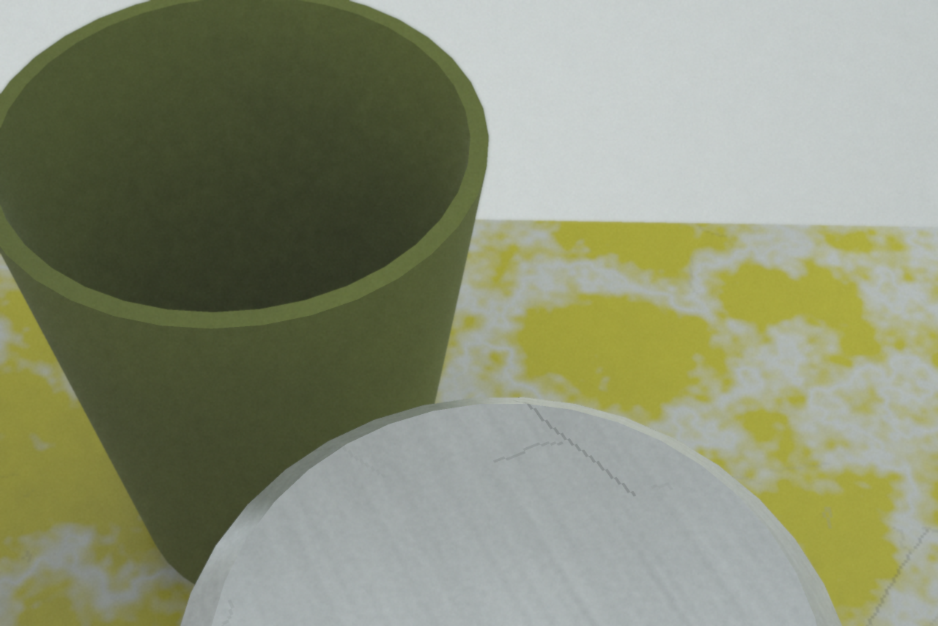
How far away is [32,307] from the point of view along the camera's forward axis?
0.210 metres

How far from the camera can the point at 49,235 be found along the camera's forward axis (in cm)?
23.4

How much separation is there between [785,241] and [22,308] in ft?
0.600

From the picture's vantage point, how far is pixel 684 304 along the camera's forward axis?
12.80 inches

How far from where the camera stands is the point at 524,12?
1420 mm

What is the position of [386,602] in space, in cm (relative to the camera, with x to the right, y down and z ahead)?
(-0.8, 2.8, 13.3)

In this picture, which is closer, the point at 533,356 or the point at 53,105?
the point at 53,105

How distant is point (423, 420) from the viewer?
5.81 inches

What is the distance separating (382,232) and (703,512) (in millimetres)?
135

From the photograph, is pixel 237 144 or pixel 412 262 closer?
pixel 412 262

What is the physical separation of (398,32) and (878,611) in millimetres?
146

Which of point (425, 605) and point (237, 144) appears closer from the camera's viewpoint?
point (425, 605)

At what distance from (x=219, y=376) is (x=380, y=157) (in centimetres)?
6.9

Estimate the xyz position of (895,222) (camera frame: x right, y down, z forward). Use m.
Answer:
(0.379, -0.080, 1.228)

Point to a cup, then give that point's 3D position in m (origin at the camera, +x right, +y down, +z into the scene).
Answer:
(239, 216), at (-0.045, -0.019, 0.271)

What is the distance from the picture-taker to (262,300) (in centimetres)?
28.6

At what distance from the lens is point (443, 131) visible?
0.767 ft

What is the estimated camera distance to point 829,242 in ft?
1.116
